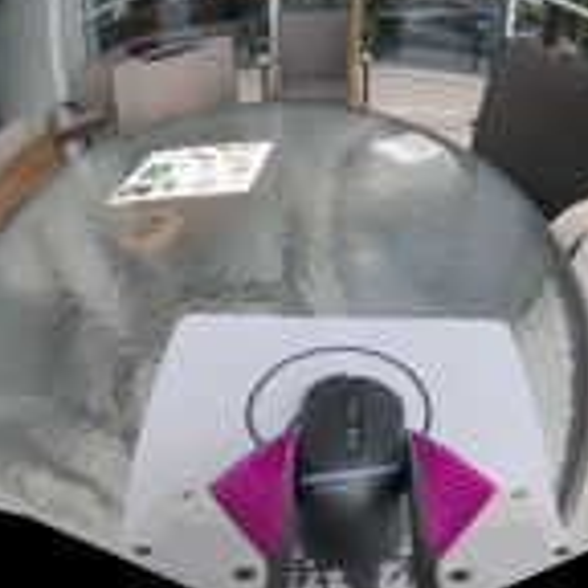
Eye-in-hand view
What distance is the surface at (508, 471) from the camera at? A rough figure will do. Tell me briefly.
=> 171 mm from the camera.
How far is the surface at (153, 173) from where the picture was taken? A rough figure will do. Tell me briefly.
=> Maybe 489 mm.
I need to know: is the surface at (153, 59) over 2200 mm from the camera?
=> No.
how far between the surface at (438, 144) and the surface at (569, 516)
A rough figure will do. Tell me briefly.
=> It comes to 515 mm.
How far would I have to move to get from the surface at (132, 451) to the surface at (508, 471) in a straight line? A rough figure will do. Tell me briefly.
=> That's roughly 246 mm.
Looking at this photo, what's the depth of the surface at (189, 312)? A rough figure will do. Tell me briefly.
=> I'd estimate 291 mm.
